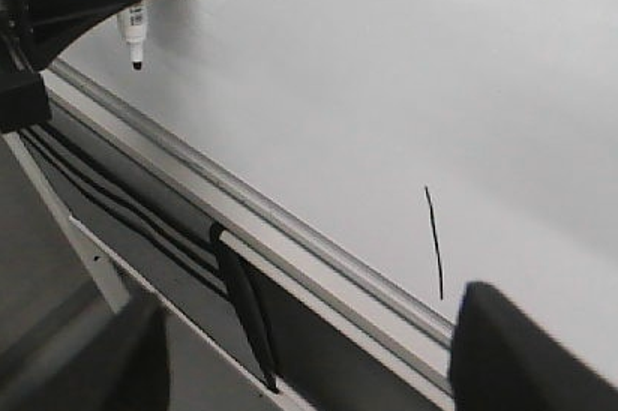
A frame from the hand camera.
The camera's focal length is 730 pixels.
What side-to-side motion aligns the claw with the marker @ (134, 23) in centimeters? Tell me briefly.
About 8.7 centimeters to the left.
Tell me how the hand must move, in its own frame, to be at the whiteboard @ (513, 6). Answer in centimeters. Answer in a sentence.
It's 6.2 centimeters to the right, 3.0 centimeters up and 12.8 centimeters forward in the gripper's frame.
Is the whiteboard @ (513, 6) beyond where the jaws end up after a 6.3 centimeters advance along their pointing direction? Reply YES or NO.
YES.
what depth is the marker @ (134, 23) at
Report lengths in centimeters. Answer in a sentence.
I'd say 36.7 centimeters.
